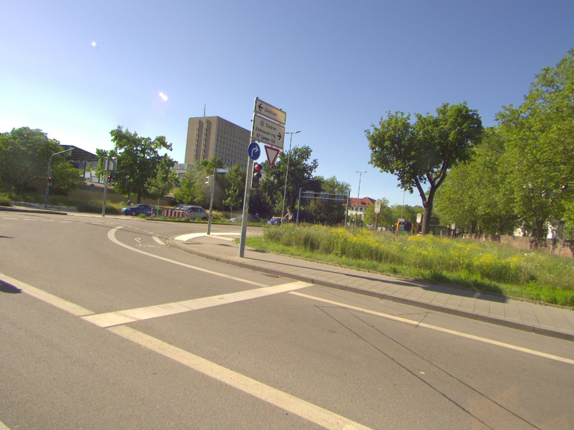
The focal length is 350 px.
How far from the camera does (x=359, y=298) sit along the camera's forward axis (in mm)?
8376

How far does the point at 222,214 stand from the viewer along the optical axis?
2586 inches

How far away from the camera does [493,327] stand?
7.16 m

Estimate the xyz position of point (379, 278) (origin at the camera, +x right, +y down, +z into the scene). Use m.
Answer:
(2.83, 1.89, 10.84)

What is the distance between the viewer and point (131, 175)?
166 feet

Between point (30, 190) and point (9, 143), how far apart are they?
1332 centimetres

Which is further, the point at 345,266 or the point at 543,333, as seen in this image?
the point at 345,266

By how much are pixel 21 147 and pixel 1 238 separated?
1375 inches

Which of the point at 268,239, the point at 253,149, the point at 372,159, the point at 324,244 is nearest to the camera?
the point at 253,149

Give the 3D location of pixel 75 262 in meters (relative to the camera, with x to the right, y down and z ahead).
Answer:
(-4.99, 1.08, 8.24)

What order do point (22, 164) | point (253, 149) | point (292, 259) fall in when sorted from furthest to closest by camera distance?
point (22, 164), point (292, 259), point (253, 149)

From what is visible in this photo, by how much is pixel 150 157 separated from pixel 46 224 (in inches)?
1685

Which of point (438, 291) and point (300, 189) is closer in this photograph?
point (438, 291)

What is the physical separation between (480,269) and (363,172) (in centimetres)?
6395

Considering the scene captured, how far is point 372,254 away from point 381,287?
4.18 m

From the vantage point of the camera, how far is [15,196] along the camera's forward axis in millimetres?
41000

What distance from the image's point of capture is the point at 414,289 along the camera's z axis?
31.8 ft

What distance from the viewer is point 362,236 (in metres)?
15.8

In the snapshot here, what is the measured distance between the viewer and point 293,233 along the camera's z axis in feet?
50.6

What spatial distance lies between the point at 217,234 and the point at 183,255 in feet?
25.3

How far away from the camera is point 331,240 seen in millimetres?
14650

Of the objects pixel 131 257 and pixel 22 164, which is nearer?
pixel 131 257

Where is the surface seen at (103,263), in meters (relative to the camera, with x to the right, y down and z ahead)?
(-4.50, 1.15, 8.58)
